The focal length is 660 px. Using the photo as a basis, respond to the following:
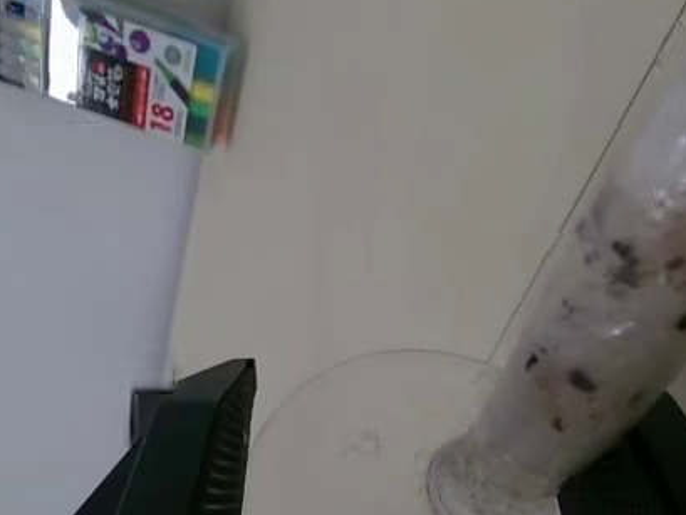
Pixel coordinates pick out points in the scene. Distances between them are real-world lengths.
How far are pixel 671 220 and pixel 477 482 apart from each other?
43mm

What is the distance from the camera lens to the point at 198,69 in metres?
0.421

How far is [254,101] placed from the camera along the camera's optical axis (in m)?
0.402

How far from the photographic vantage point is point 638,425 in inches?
2.65

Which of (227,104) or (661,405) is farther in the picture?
(227,104)

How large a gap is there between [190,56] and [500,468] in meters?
0.388

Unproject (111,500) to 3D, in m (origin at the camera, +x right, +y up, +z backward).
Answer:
(-0.023, -0.024, -0.063)

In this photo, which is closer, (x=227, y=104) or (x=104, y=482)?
(x=104, y=482)

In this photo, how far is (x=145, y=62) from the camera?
1.395 feet

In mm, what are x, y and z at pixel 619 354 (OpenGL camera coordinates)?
(26, -9, -62)

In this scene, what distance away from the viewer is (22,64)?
462 mm

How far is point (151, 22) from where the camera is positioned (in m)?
0.419

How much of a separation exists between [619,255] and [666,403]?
0.021m

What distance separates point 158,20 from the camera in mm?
422

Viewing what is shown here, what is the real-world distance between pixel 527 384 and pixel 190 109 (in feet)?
1.305

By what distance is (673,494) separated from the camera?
61mm
